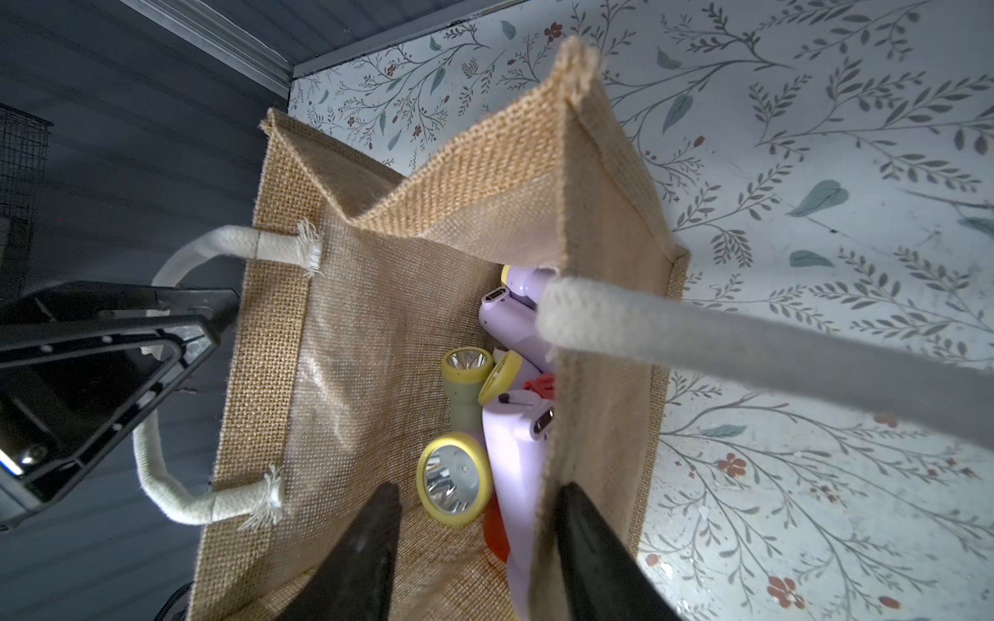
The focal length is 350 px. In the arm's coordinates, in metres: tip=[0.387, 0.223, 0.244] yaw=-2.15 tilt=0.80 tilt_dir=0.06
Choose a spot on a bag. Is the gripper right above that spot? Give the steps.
Bag: pixel (440, 221)
Where the gripper would land: (630, 410)
Offset right in the picture ≈ -0.019 m
Offset up in the picture ≈ 0.081 m
Picture right, in the arm's axes = (cos(yaw), sin(yaw)) = (cos(-2.15), sin(-2.15)) = (-0.547, -0.837)
Picture up, in the arm's axes = (-sin(yaw), cos(yaw)) = (0.837, -0.547)
Move = offset right × picture right + offset up × picture up = -0.019 × (-0.547, -0.837) + 0.081 × (0.837, -0.547) = (0.078, -0.028) m
New position = tip + move = (0.387, 0.223) + (0.078, -0.028) = (0.465, 0.195) m
Distance to move = √(0.078² + (-0.028)²) = 0.083 m
Lined up (within 0.02 m)? 0.083 ≥ 0.02, so no
